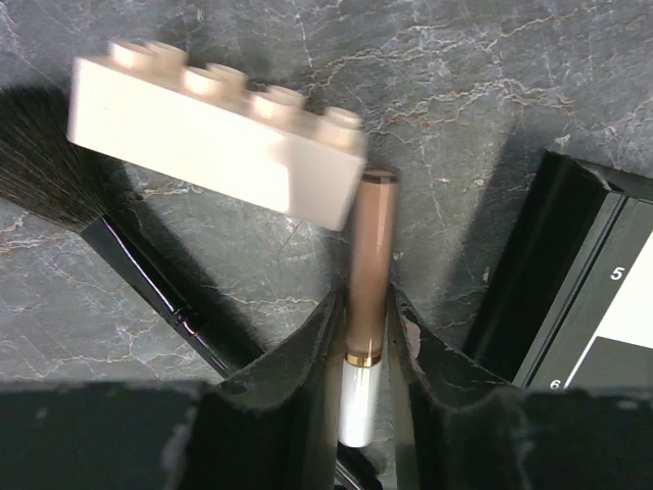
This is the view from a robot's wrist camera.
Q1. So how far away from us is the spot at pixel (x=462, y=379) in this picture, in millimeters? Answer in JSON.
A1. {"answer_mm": 74}

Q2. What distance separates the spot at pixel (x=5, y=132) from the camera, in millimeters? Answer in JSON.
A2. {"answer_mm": 121}

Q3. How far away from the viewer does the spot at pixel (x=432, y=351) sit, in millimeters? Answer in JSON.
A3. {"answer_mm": 90}

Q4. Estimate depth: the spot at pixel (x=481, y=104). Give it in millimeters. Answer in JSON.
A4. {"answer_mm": 120}

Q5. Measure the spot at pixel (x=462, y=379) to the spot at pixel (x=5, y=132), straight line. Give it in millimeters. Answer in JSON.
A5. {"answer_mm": 127}

